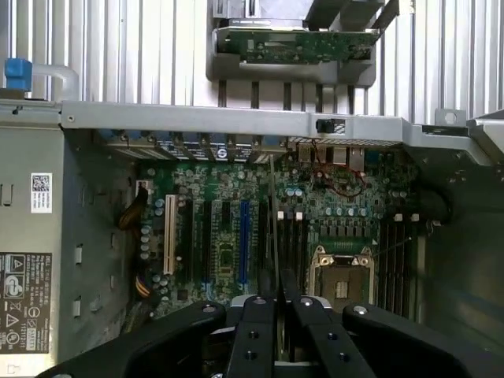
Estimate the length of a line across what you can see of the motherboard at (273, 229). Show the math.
True span ≈ 27.9 cm
Edges: (139, 236), (380, 225)
Span in pixels = √((380 − 139)² + (236 − 225)²) = 241 px
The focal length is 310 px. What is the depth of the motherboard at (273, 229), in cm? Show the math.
Distance = focal length × true span / span in pixels = 310 × 27.9 / 241 = 35.9 cm
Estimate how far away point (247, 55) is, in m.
0.34
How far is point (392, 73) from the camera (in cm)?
39.3
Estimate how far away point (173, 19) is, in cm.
36.8
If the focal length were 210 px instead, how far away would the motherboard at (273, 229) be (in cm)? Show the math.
Distance = focal length × true span / span in pixels = 210 × 27.9 / 241 = 24.3 cm
